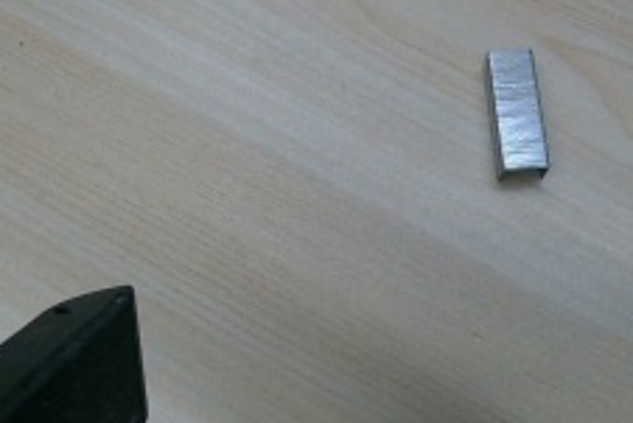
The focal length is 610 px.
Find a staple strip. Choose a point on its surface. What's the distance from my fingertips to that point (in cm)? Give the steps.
Where the fingertips would meet: pixel (411, 309), depth ≈ 11.2 cm
Staple strip: pixel (516, 113), depth ≈ 16.3 cm
Ahead = object depth - fingertip depth = 16.3 - 11.2 = 5.1 cm
Right of the fingertips ≈ 3.2 cm
Down from the fingertips ≈ -4.9 cm
Straight-line distance = √(ahead² + right² + down²) = √(5.1² + 3.2² + (-4.9)²) = 7.8 cm
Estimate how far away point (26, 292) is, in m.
0.164
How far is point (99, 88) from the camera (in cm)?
17.9
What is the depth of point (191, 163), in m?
0.171
